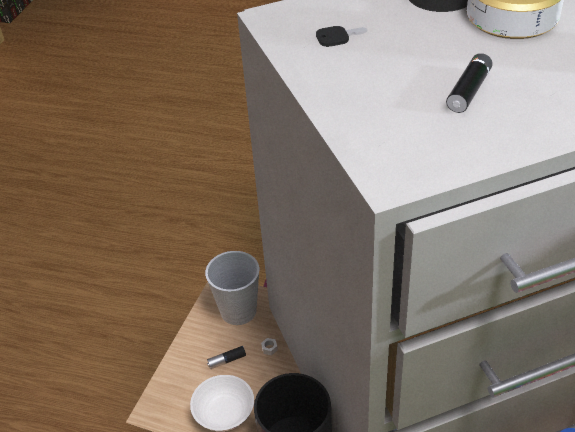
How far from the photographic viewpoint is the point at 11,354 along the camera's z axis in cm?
210.3

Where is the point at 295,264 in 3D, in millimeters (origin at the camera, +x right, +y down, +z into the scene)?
(9, 53, 859)

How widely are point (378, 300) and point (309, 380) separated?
300 mm

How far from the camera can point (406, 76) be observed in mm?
684

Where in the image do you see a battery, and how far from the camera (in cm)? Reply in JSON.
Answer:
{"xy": [226, 357], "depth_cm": 102.4}

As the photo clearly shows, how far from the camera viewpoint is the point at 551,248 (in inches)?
25.81

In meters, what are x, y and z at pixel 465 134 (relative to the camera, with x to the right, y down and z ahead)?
(0.141, -0.065, 0.623)

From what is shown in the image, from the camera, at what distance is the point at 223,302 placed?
1038mm

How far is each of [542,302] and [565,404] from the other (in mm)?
221

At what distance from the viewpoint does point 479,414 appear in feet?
2.651

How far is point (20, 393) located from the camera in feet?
6.601

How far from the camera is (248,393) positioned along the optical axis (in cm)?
97.5

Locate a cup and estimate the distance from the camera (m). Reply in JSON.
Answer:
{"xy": [234, 277], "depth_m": 1.087}

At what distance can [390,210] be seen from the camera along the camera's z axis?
0.567 metres

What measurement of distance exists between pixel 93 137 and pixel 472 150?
232.1cm
